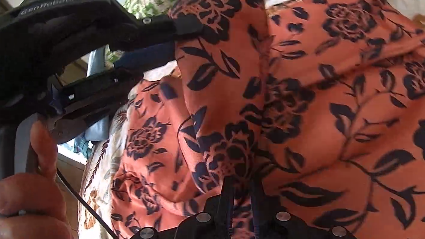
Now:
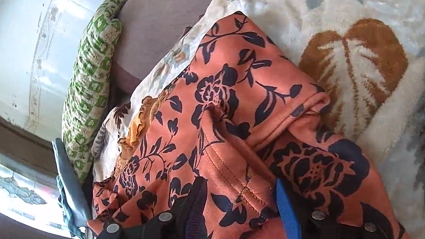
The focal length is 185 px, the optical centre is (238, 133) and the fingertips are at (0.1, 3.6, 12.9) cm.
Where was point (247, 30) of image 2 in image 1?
out of view
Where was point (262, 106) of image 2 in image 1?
[394, 33]
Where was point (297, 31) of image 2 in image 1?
[404, 7]
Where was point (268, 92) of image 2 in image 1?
[398, 28]
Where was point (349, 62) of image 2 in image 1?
out of view
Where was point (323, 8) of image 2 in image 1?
[420, 2]
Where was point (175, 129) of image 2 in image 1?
[299, 29]
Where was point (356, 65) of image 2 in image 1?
out of view
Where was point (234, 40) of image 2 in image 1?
out of view
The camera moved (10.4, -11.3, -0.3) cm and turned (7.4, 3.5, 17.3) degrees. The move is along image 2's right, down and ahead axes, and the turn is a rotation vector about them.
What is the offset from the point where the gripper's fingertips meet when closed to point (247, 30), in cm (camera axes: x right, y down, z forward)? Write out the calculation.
Same point in image 1: out of view, so can't triangulate
Depth ~ 18.3 cm
Right of the camera ~ 1.1 cm
Down from the camera ~ -11.4 cm
From the fingertips = (right, down, depth) - fingertips = (1.1, -11.4, 18.3) - (0.1, 3.6, 12.9) = (1.0, -15.0, 5.4) cm
Is that point where the fingertips would close? no
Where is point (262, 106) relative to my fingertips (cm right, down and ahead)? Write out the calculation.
Same point in image 1: (394, 33)
Lens distortion: too large to triangulate
Depth ~ 15.0 cm
Right of the camera = (x - centre x) * depth / focal length = (262 - 238) * 15.0 / 185 = 1.9 cm
Down from the camera = (y - centre y) * depth / focal length = (106 - 133) * 15.0 / 185 = -2.2 cm
From the fingertips = (right, down, depth) - fingertips = (1.9, -2.2, 15.0) - (0.1, 3.6, 12.9) = (1.8, -5.8, 2.1) cm
Is that point where the fingertips would close? no
